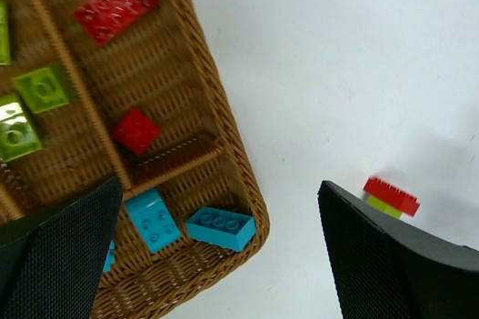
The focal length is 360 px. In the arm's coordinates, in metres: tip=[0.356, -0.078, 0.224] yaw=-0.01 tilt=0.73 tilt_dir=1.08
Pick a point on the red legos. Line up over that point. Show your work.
Red legos: at (115, 5)
Going straight down, the gripper lands at: (143, 110)
Gap right in the picture ≈ -0.022 m
Gap up in the picture ≈ 0.091 m
Picture right, in the arm's axes = (cos(yaw), sin(yaw)) = (cos(-0.01), sin(-0.01)) = (1.000, -0.010)
Picture up, in the arm's axes = (-sin(yaw), cos(yaw)) = (0.010, 1.000)
Move = gap right × picture right + gap up × picture up = -0.022 × (1.000, -0.010) + 0.091 × (0.010, 1.000) = (-0.021, 0.091) m
Target = tip + move = (0.356, -0.078) + (-0.021, 0.091) = (0.335, 0.013) m
Distance to move = √((-0.021)² + 0.091²) = 0.093 m
Already lined up (within 0.02 m)? 0.093 ≥ 0.02, so no
